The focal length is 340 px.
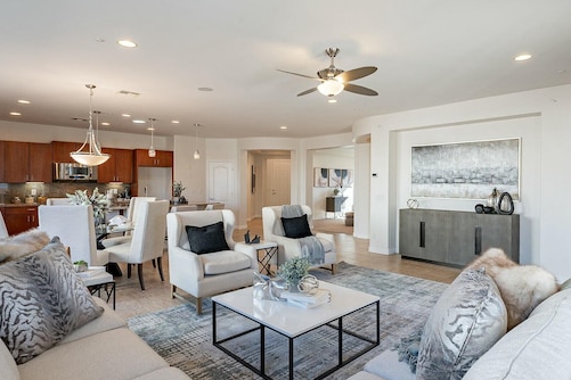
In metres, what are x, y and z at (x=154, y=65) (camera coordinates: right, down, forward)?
(-1.46, -1.40, 3.85)

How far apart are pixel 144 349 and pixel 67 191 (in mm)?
7833

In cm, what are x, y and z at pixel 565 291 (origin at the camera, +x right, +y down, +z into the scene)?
(110, 40, 126)

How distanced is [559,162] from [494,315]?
4395mm

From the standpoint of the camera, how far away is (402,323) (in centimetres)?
310

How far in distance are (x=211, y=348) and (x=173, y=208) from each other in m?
3.91

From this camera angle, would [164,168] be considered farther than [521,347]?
Yes

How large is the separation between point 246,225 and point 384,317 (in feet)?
23.5

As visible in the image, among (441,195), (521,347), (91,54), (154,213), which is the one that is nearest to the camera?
(521,347)

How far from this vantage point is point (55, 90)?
497 centimetres

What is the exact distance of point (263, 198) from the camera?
1169 centimetres

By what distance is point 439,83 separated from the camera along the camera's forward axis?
4219 millimetres

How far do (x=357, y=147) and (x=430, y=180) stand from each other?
2.71 m

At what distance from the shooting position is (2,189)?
7.50 metres

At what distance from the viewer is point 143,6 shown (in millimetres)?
2557

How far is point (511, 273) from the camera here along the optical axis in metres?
1.45

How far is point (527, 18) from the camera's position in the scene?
99.4 inches

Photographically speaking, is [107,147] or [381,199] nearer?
[381,199]

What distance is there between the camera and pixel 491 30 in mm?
2729

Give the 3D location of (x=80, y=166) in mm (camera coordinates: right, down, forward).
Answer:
(-4668, -543, 7998)

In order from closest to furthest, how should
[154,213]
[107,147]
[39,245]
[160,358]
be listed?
[160,358], [39,245], [154,213], [107,147]

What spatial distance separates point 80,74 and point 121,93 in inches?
35.4

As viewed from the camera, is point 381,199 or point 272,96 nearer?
point 272,96
